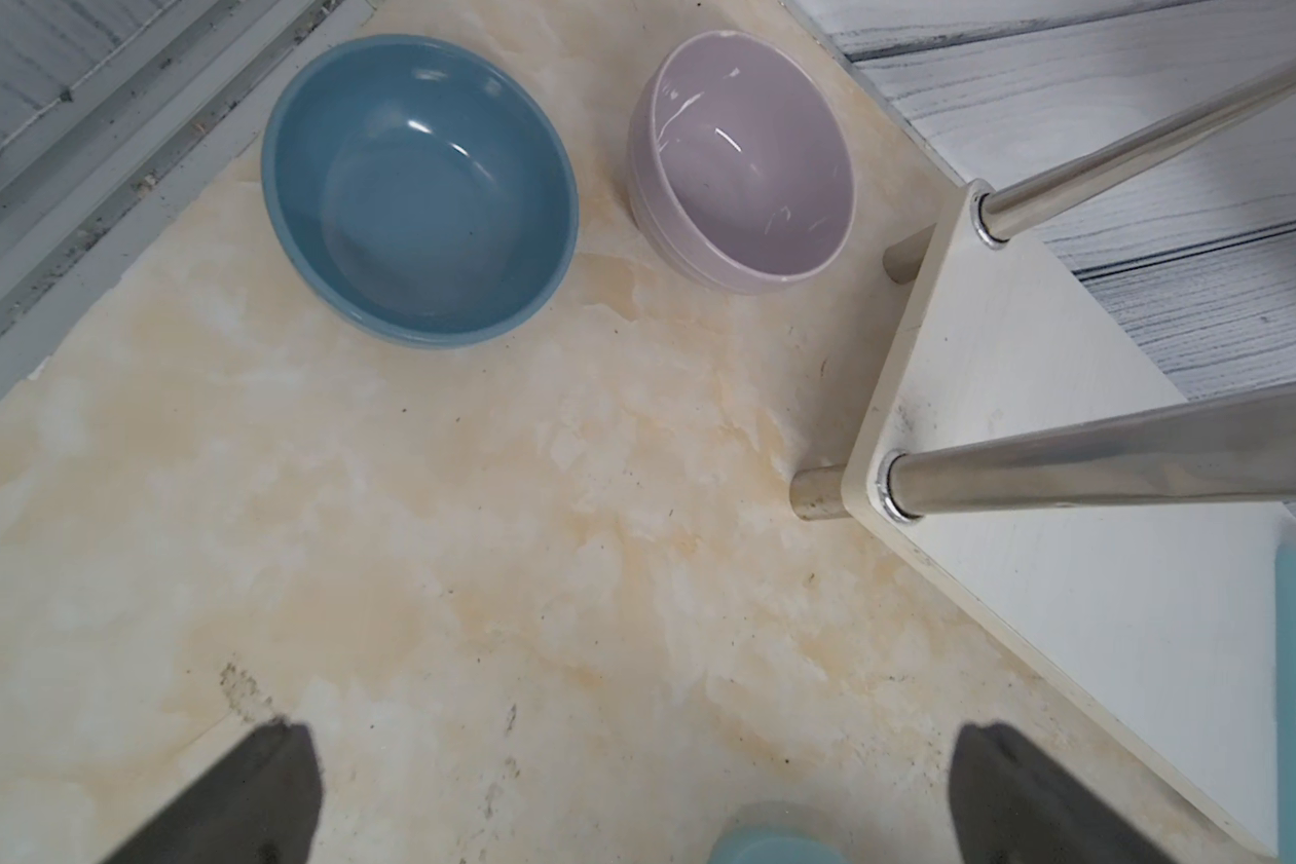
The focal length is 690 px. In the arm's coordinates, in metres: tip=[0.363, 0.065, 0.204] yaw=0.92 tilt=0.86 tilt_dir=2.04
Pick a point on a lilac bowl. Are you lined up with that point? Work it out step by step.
Lilac bowl: at (744, 158)
Where the gripper would land if lowered straight down: (383, 634)
Offset right in the picture: about 0.155 m
Offset up in the picture: about 0.210 m
Picture right, in the arm's axes = (cos(yaw), sin(yaw)) = (cos(0.92), sin(0.92)) = (0.606, 0.796)
Picture up, in the arm's axes = (-sin(yaw), cos(yaw)) = (-0.796, 0.606)
Move = offset right * picture right + offset up * picture up = 0.155 * (0.606, 0.796) + 0.210 * (-0.796, 0.606) = (-0.073, 0.251) m
Goal = tip + move = (0.363, 0.065) + (-0.073, 0.251) = (0.290, 0.316) m
Length of the move = sqrt((-0.073)^2 + 0.251^2) = 0.261 m
Lined up (within 0.02 m)? 0.261 >= 0.02, so no
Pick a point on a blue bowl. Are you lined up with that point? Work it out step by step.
Blue bowl: at (419, 191)
Where the gripper would land if lowered straight down: (383, 634)
Offset right in the picture: about -0.001 m
Offset up in the picture: about 0.166 m
Picture right, in the arm's axes = (cos(yaw), sin(yaw)) = (cos(0.92), sin(0.92)) = (0.606, 0.796)
Picture up, in the arm's axes = (-sin(yaw), cos(yaw)) = (-0.796, 0.606)
Move = offset right * picture right + offset up * picture up = -0.001 * (0.606, 0.796) + 0.166 * (-0.796, 0.606) = (-0.133, 0.100) m
Goal = tip + move = (0.363, 0.065) + (-0.133, 0.100) = (0.230, 0.165) m
Length of the move = sqrt((-0.133)^2 + 0.100^2) = 0.166 m
Lined up (within 0.02 m)? 0.166 >= 0.02, so no
